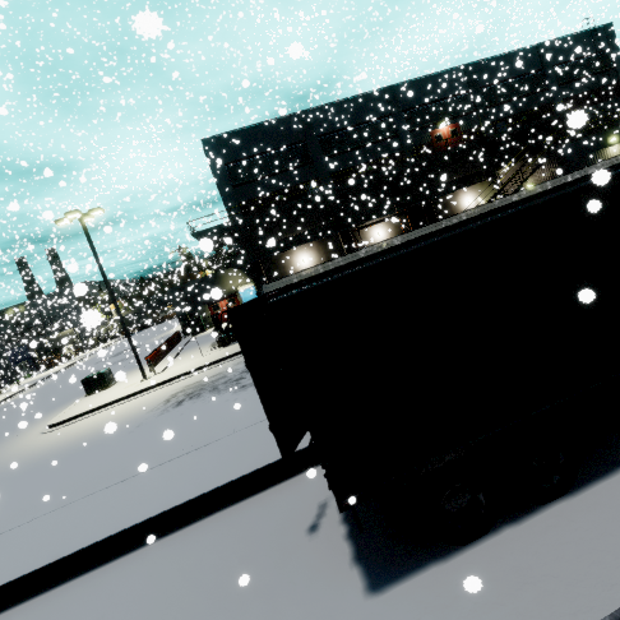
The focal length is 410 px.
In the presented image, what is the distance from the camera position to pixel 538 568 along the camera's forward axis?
15.7ft

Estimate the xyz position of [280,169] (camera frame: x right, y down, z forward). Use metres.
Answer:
(-2.43, -11.82, 33.14)

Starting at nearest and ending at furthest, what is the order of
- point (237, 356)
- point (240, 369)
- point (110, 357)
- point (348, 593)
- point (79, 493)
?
1. point (348, 593)
2. point (79, 493)
3. point (240, 369)
4. point (237, 356)
5. point (110, 357)

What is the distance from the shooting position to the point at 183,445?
1246 centimetres

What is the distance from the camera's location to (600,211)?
17.2 feet

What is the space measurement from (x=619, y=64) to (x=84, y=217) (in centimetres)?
4883

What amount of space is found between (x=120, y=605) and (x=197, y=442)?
5319 mm

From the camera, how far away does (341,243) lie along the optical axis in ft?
113

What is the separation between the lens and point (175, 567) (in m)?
7.49

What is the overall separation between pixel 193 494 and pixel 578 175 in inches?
362

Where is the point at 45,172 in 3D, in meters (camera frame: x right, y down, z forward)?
(-3.76, -1.99, 5.90)

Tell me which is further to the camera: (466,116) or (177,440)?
(466,116)

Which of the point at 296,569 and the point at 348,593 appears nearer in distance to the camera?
the point at 348,593

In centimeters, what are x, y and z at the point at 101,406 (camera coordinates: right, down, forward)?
(-1050, 473, 2180)

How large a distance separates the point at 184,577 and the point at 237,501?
5.75 feet

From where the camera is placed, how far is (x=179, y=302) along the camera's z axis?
4046 cm

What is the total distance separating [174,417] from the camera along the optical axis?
51.4ft

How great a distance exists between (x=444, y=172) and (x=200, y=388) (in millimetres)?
28426

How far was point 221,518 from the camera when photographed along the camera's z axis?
839 cm

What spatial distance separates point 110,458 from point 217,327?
1338cm

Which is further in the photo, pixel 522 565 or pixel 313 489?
pixel 313 489

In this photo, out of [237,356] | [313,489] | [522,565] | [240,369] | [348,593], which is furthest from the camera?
[237,356]

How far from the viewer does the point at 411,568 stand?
550 centimetres
